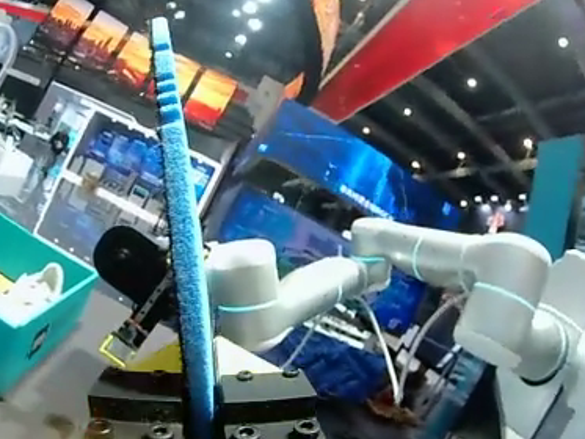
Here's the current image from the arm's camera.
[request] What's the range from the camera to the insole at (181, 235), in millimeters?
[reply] Around 78 millimeters.
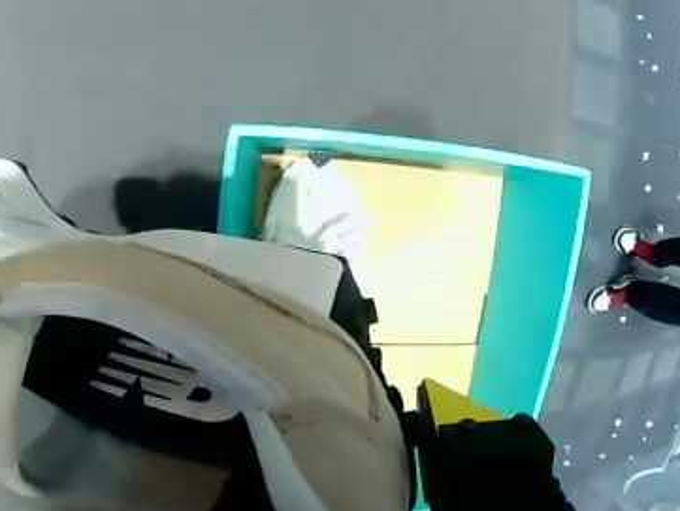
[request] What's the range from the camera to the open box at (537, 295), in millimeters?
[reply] Around 353 millimeters.
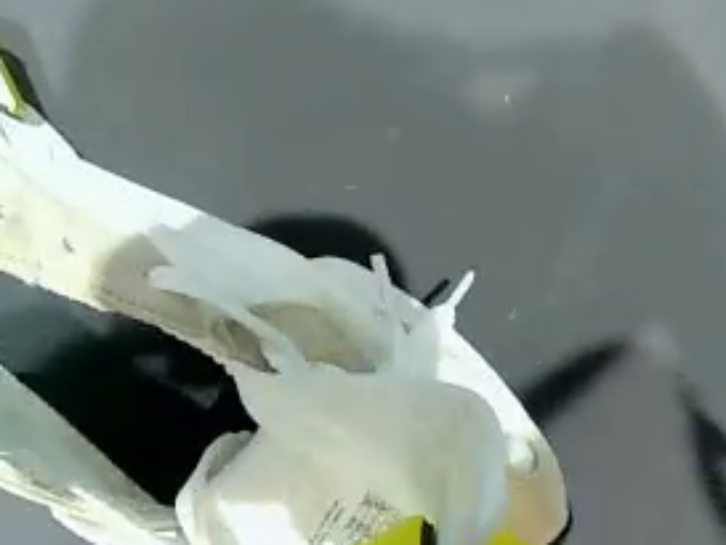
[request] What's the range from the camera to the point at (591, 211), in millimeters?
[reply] Around 205 millimeters.
